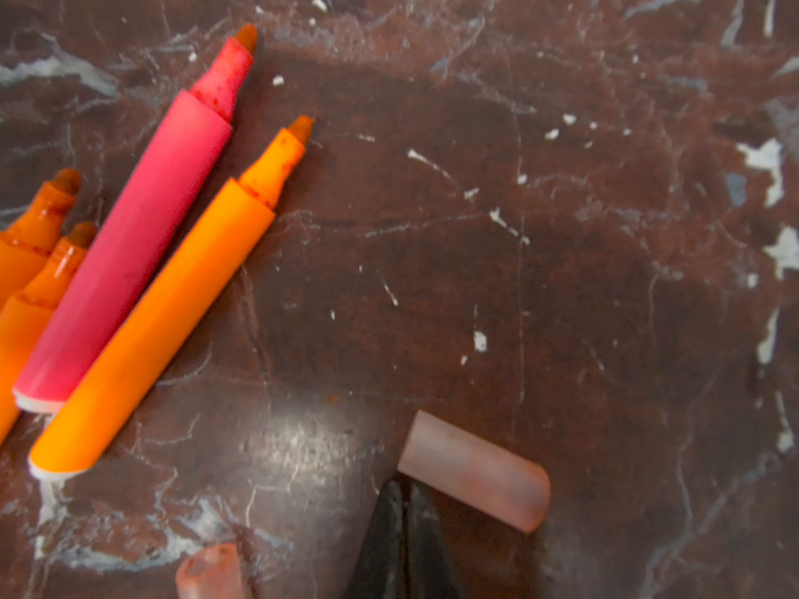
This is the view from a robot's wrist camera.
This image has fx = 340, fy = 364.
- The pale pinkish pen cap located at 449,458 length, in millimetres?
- About 41 mm
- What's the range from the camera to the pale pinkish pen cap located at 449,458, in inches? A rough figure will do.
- About 4 in
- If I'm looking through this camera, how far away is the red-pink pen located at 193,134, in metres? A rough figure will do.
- About 0.10 m
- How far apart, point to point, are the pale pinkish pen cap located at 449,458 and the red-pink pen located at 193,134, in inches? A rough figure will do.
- About 4 in
